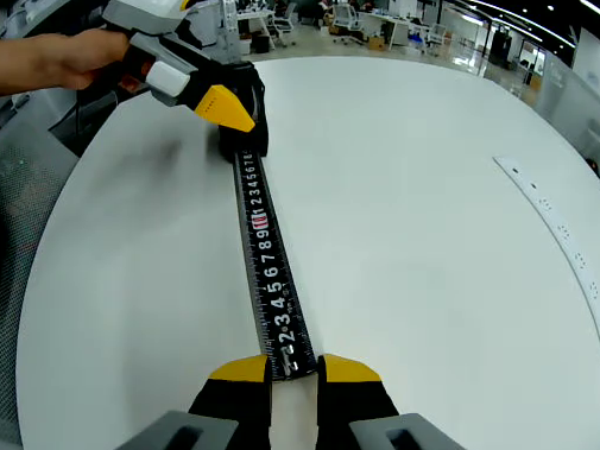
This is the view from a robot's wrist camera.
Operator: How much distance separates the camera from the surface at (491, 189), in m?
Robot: 0.209 meters
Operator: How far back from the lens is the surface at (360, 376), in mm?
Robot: 81 millimeters
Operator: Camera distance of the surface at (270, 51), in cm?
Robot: 326.1 centimeters
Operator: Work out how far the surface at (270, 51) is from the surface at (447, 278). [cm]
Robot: 420.5 centimeters
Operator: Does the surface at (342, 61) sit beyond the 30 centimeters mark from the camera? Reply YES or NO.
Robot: YES
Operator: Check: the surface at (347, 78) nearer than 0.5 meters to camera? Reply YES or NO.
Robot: YES
